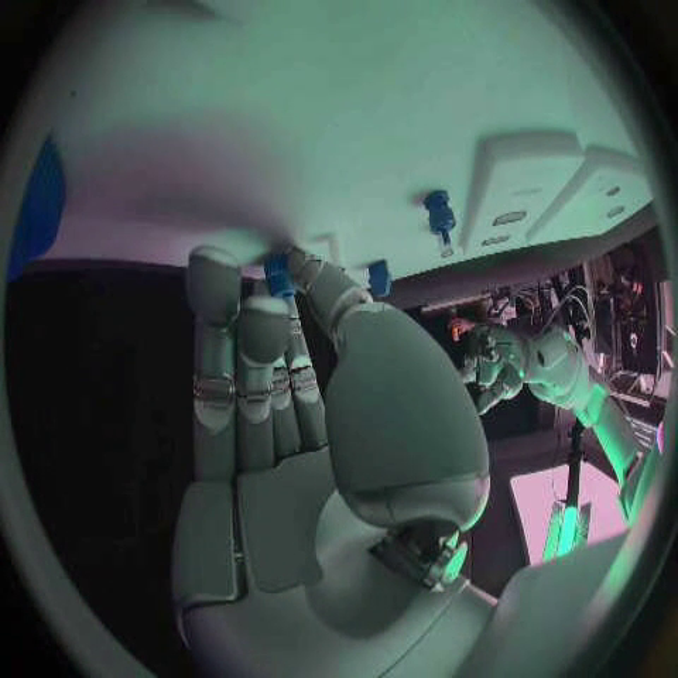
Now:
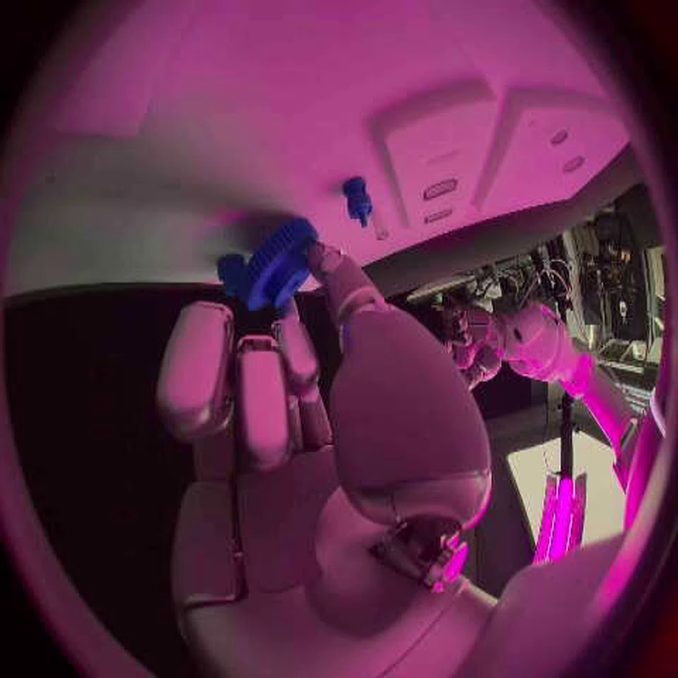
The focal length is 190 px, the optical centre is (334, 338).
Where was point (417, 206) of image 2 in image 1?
[483, 230]
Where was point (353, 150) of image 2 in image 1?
[454, 166]
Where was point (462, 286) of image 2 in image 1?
[477, 303]
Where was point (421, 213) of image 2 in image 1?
[482, 237]
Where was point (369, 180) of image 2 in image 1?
[452, 196]
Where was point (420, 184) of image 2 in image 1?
[496, 211]
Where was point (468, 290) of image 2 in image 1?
[484, 307]
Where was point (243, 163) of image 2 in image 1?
[346, 144]
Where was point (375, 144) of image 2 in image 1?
[474, 166]
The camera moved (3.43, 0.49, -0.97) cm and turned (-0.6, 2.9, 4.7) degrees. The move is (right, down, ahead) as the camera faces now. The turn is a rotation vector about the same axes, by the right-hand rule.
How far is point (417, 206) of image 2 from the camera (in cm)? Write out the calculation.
Match in image 1: (483, 230)
Lens distortion: too large to triangulate
Depth by eye: about 11.3 cm
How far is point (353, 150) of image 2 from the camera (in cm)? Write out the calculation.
Match in image 1: (454, 166)
Lens distortion: too large to triangulate
Depth by eye: about 7.0 cm
